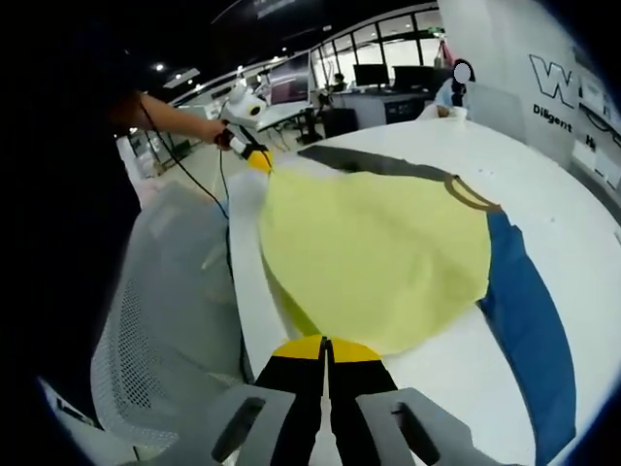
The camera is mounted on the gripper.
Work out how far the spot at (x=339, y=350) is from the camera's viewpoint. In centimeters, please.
9.0 centimetres

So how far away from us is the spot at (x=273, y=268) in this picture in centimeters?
29.2 centimetres

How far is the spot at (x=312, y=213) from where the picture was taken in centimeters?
35.4 centimetres

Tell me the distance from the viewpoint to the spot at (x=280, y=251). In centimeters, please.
31.1 centimetres

